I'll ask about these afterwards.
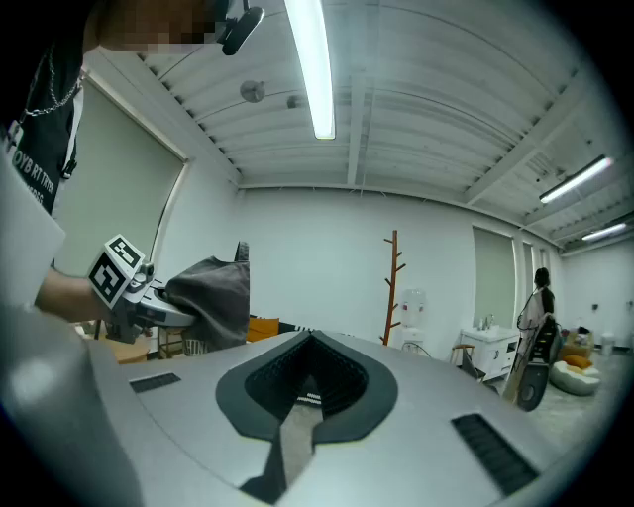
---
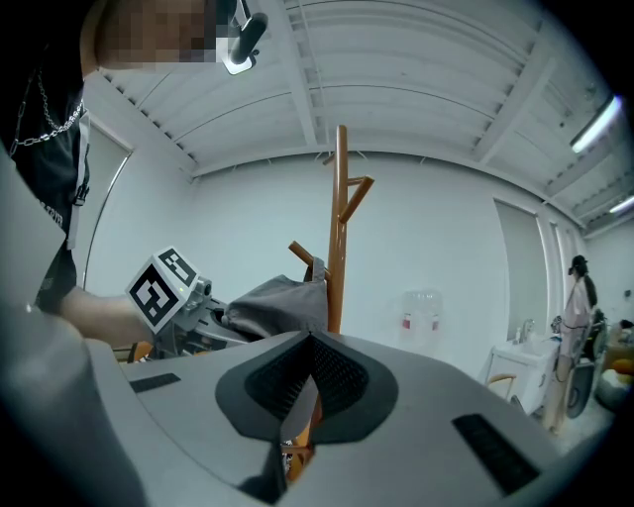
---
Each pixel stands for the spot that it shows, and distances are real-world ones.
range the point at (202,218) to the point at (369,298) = 1.91 m
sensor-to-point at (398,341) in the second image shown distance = 0.92 m
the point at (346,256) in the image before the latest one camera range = 1.81 m
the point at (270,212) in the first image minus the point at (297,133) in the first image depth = 0.74 m
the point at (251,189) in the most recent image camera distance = 1.39 m
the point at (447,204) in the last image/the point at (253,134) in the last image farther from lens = the point at (253,134) in the last image
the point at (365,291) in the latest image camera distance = 1.03 m
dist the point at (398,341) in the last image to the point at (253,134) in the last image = 2.25 m
